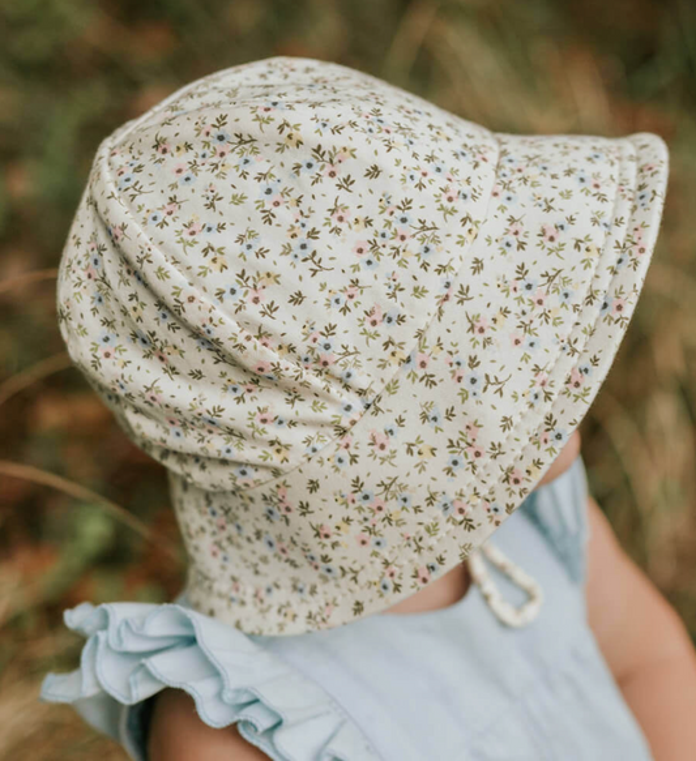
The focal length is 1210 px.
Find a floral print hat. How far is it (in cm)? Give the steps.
Position in the image: (350, 324)
Endpoints: (126, 428), (664, 167)
Apparent size = sqrt((664 - 126)^2 + (428 - 167)^2) = 598 px
Physical size: about 22.2 cm
Depth = focal length * physical size / apparent size = 1210 * 22.2 / 598 = 44.9 cm
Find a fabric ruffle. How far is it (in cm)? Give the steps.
Position in the image: (205, 676)
Endpoints: (67, 624), (378, 757)
Apparent size = sqrt((378 - 67)^2 + (757 - 624)^2) = 338 px
Physical size: about 13.4 cm
Depth = focal length * physical size / apparent size = 1210 * 13.4 / 338 = 48.0 cm
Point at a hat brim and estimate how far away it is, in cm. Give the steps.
Position in the image: (464, 407)
Endpoints: (291, 631), (660, 141)
Apparent size = sqrt((660 - 291)^2 + (631 - 141)^2) = 613 px
Physical size: about 22.8 cm
Depth = focal length * physical size / apparent size = 1210 * 22.8 / 613 = 45.0 cm
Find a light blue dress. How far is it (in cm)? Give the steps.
Position in the image: (381, 667)
Endpoints: (42, 688), (601, 657)
Apparent size = sqrt((601 - 42)^2 + (688 - 657)^2) = 560 px
Physical size: about 24.6 cm
Depth = focal length * physical size / apparent size = 1210 * 24.6 / 560 = 53.2 cm
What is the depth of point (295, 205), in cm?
43.3
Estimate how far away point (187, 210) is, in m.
0.438
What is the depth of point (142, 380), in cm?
45.4
